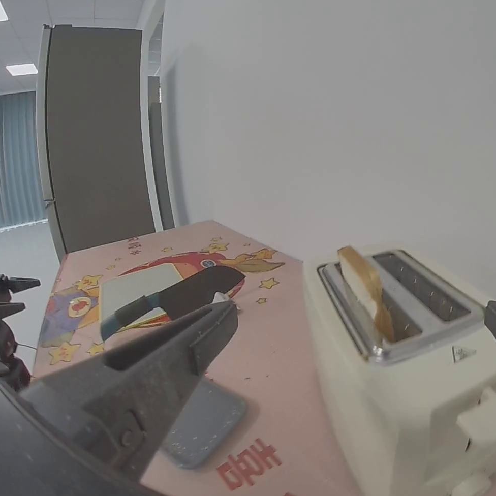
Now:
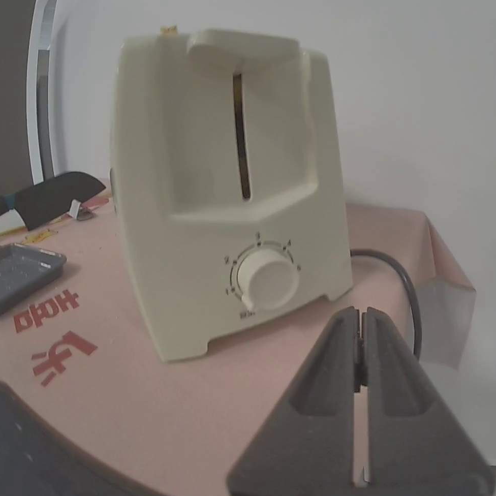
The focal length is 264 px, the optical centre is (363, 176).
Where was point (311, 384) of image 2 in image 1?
on the gripper
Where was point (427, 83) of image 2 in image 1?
out of view
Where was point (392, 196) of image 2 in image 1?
out of view
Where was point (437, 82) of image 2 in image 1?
out of view
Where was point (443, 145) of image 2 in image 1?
out of view
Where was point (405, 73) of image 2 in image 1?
out of view
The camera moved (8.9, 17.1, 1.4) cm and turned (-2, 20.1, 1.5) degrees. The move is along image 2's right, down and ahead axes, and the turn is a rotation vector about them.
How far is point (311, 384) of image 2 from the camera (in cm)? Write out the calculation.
Match in image 1: it moves with the camera, so can't triangulate
Depth: about 5.6 cm
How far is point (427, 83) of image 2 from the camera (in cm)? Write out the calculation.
Match in image 1: out of view, so can't triangulate
Depth: about 32.1 cm
